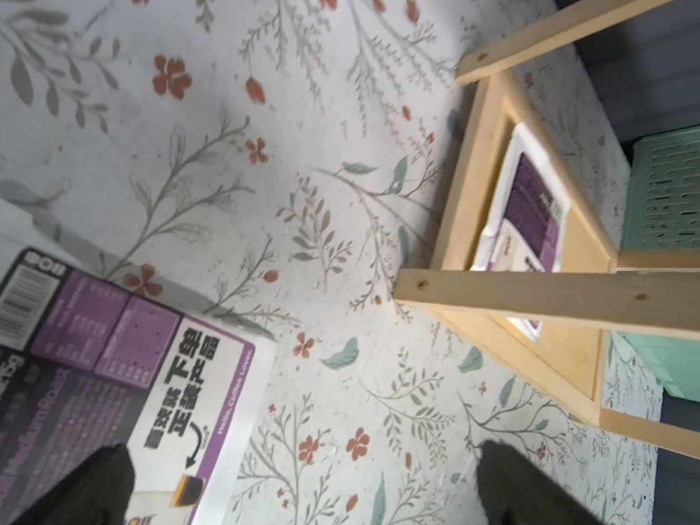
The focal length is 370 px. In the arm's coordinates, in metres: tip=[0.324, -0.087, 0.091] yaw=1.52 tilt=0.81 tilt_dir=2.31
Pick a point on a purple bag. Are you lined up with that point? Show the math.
Purple bag: pixel (46, 381)
Going straight down, the gripper lands at: (206, 402)
Error right in the picture ~ -0.053 m
Error up in the picture ~ 0.015 m
Picture right, in the arm's axes = (cos(yaw), sin(yaw)) = (cos(1.52), sin(1.52)) = (0.051, 0.999)
Picture up, in the arm's axes = (-sin(yaw), cos(yaw)) = (-0.999, 0.051)
Move = error right * picture right + error up * picture up = -0.053 * (0.051, 0.999) + 0.015 * (-0.999, 0.051) = (-0.018, -0.052) m
Target = tip + move = (0.324, -0.087) + (-0.018, -0.052) = (0.306, -0.139) m
Distance to move = sqrt((-0.018)**2 + (-0.052)**2) = 0.055 m
Lined up (within 0.02 m)? 0.055 >= 0.02, so no
